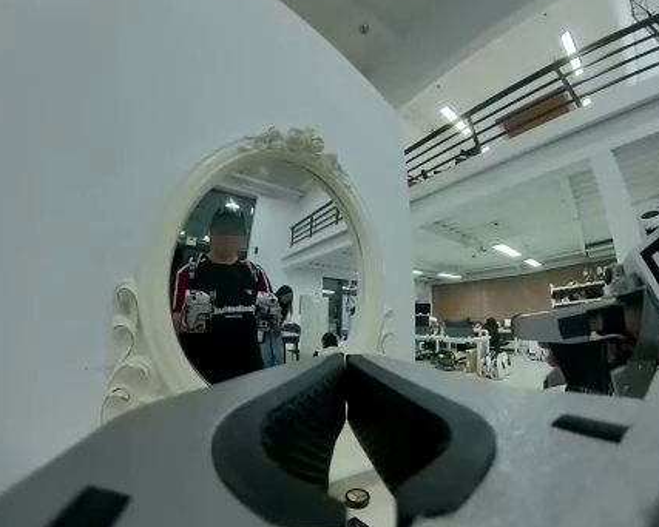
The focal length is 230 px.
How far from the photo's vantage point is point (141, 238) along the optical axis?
0.349 meters

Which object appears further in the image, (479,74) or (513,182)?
(479,74)

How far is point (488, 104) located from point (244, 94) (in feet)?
10.928

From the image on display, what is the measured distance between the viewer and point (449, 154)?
289.2 centimetres

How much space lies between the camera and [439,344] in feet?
17.141

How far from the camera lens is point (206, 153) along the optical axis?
1.379 ft

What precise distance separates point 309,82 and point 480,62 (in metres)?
4.377

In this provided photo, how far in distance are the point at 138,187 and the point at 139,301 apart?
20.8 centimetres

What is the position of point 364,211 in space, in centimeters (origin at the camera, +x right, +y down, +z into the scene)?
(9.8, -14.2, 62.4)

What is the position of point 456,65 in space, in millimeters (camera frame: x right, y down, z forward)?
(2002, -3119, 2642)

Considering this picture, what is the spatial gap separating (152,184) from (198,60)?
37.3cm

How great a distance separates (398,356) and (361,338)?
19.4 centimetres

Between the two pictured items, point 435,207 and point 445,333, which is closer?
point 435,207

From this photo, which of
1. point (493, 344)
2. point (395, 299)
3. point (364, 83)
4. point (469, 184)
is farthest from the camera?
point (493, 344)

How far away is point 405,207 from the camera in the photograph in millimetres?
809

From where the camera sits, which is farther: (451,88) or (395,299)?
(451,88)

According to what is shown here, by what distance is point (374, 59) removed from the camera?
3382mm

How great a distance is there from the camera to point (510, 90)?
2.005 m

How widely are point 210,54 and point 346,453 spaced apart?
1030mm

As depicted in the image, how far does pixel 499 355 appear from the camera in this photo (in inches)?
164.01

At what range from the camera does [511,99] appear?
217.2 cm

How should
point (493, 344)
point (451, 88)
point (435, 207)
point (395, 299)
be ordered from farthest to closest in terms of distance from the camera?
1. point (493, 344)
2. point (451, 88)
3. point (435, 207)
4. point (395, 299)

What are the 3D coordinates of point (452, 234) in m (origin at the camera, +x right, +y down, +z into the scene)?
(2.182, -0.482, 3.790)
